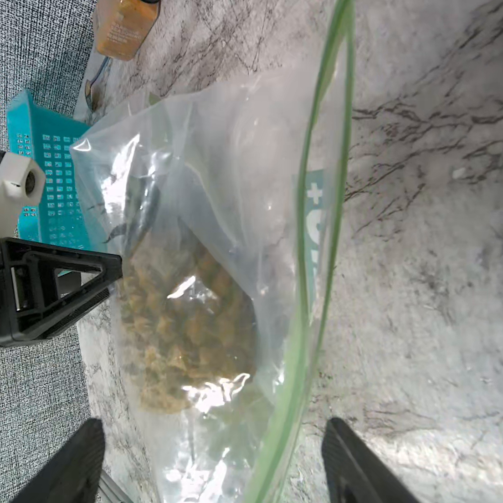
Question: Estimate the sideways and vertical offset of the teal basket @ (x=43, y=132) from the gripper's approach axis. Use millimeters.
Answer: 229 left, 52 up

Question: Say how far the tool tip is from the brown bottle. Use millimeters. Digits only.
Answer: 359

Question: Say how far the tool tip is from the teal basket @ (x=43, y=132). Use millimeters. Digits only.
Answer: 441

